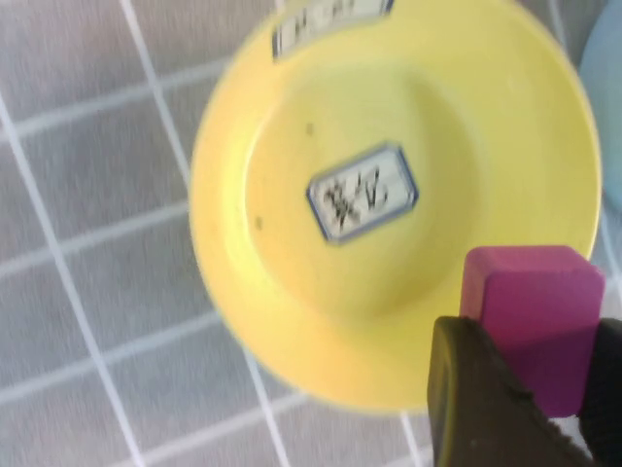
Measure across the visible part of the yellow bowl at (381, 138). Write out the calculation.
Actual size: about 11.8 cm
Edge pixels: (190, 205), (599, 205)
Size in the image = 599 - 190 = 409 px
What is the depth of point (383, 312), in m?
0.21
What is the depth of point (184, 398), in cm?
20.7
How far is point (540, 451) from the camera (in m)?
0.06
